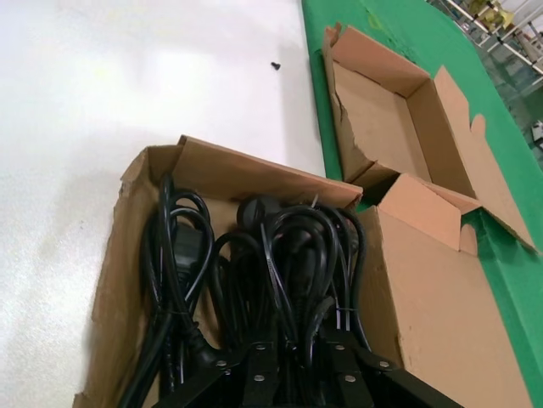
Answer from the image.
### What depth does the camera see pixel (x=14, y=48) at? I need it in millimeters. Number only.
272

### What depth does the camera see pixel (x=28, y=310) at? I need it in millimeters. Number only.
197

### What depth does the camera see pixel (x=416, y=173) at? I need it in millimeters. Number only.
470

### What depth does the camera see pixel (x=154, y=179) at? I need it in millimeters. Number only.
260

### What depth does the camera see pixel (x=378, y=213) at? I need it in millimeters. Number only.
314

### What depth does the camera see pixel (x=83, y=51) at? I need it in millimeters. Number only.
303

